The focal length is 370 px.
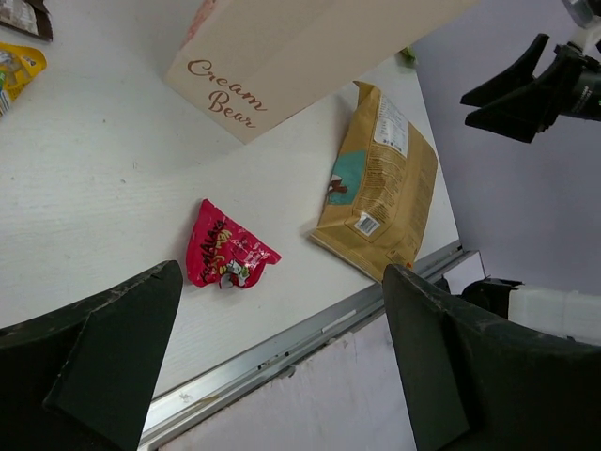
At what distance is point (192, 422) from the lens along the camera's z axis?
0.33 meters

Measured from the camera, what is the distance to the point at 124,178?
12.82 inches

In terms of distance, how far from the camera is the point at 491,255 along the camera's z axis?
0.81 metres

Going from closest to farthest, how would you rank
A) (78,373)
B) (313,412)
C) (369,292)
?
(78,373), (313,412), (369,292)

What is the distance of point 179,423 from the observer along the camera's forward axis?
324 mm

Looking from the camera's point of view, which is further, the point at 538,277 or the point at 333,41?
the point at 538,277

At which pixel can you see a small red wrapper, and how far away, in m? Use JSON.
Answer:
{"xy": [224, 256], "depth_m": 0.359}

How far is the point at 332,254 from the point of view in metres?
0.50

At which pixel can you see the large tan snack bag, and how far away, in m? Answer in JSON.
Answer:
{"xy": [381, 187], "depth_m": 0.478}

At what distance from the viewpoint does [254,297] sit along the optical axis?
1.310 ft

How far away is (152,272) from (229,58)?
24.7 cm

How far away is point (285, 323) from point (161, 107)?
0.869ft

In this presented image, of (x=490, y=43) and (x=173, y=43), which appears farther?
(x=490, y=43)

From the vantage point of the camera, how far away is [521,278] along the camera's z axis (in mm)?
775

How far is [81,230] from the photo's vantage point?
0.29m

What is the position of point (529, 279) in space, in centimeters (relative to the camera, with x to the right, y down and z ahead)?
(49.5, 10.6, 76.6)

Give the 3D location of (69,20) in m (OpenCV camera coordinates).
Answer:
(-0.194, -0.180, 0.315)

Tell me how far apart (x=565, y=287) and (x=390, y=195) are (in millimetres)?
503

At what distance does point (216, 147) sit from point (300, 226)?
0.14m
